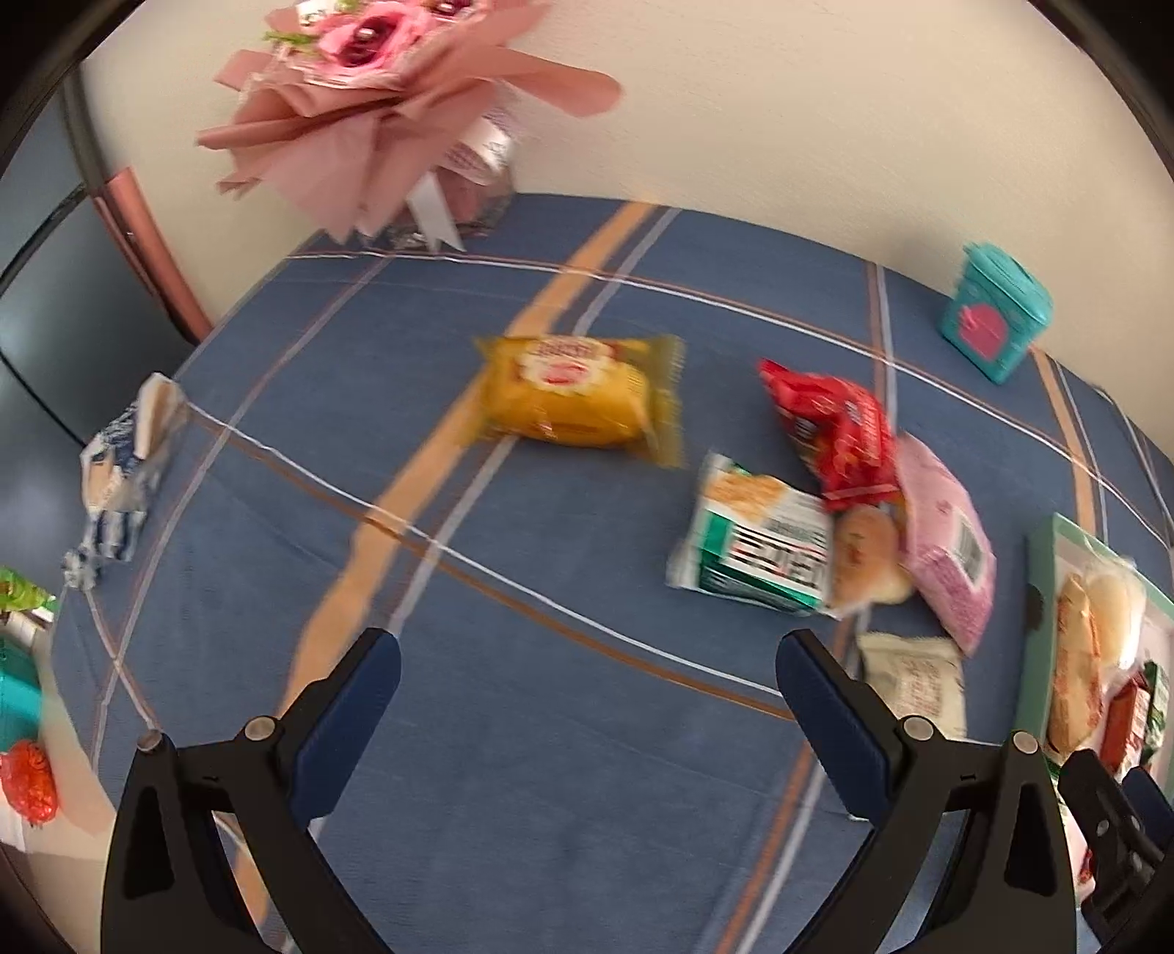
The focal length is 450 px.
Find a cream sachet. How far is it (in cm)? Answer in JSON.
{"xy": [914, 682], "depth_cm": 14.1}
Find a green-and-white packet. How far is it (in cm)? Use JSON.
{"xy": [756, 543], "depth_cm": 17.1}
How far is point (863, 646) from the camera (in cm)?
16.4
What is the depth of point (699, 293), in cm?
28.3
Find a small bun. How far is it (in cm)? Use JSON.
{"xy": [869, 565], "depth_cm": 15.8}
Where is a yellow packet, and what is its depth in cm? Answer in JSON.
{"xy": [579, 396], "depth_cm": 19.7}
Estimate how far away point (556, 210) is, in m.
0.369
